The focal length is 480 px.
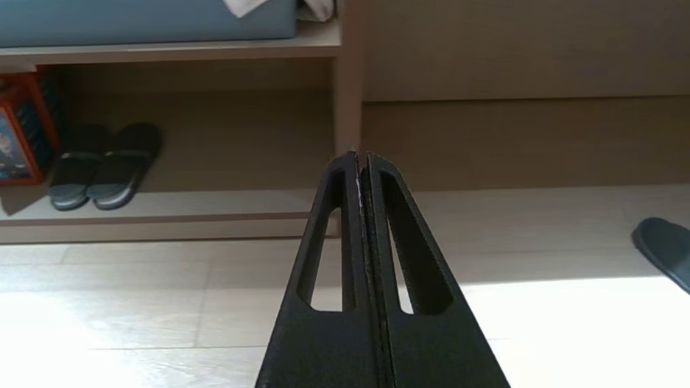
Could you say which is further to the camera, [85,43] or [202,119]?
[202,119]

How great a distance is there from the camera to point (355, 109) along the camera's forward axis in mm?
821

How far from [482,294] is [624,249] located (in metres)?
0.333

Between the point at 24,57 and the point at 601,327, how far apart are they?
106.7 centimetres

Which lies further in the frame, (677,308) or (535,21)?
(535,21)

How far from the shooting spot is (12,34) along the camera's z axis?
27.70 inches

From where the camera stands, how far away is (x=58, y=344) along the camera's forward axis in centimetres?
81.2

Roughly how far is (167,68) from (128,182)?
1.377 ft

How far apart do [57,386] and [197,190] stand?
43.9cm

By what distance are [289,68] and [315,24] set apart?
515 mm

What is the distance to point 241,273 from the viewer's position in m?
0.942

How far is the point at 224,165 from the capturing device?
1073 mm

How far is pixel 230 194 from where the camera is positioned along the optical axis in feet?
3.284

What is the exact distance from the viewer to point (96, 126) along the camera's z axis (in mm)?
1125

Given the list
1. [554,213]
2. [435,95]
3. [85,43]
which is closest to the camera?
[85,43]

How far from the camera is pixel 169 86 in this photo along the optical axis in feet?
4.240

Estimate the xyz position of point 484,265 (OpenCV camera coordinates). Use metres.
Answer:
(0.275, 0.142, 0.972)

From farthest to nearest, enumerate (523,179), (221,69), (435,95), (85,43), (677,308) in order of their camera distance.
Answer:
(435,95), (221,69), (523,179), (677,308), (85,43)

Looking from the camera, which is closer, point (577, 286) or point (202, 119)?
point (577, 286)

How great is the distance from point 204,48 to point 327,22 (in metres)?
0.206

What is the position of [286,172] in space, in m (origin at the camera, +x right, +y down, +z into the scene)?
(-0.130, -0.048, 1.059)

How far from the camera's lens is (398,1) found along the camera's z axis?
122.2 centimetres

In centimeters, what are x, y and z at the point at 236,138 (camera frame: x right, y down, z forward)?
(-26.4, -13.5, 115.0)
